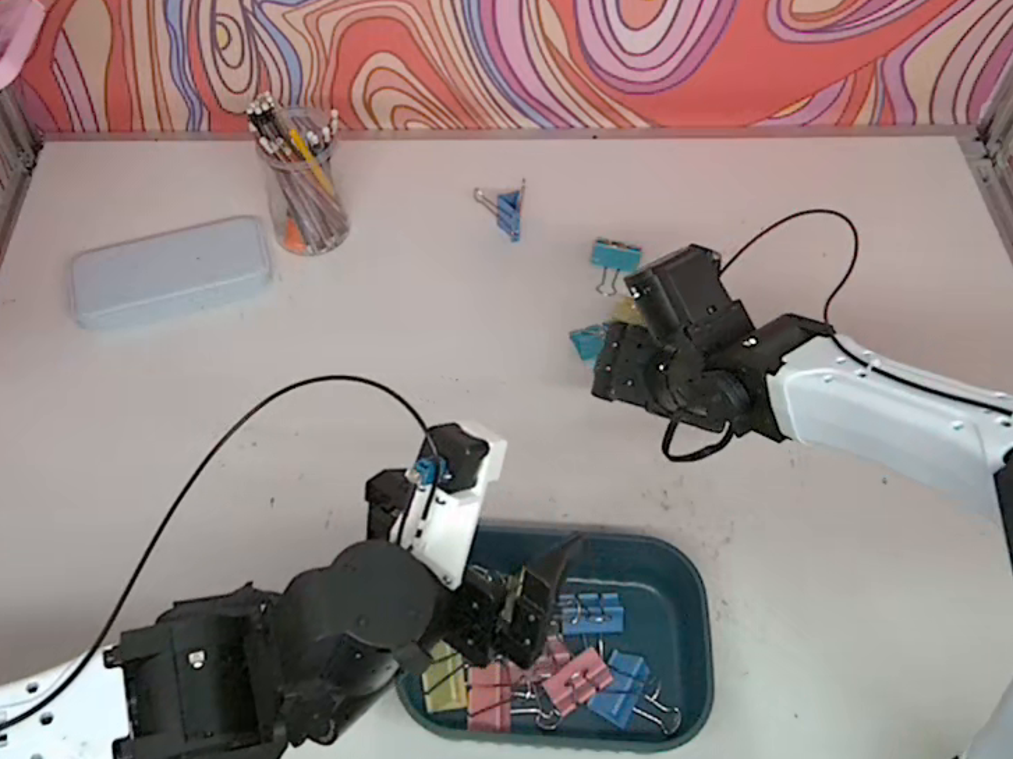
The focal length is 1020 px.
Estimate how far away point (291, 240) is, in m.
1.106
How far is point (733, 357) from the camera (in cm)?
68.3
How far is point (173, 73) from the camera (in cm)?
119.6
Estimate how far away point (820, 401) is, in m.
0.627
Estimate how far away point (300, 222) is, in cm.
108.7
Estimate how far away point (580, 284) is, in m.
1.101
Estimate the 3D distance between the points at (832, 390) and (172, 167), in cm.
88.5
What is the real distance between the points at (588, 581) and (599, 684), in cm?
8.9
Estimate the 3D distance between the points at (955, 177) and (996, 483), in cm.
80.1
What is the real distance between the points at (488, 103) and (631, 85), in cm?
17.3
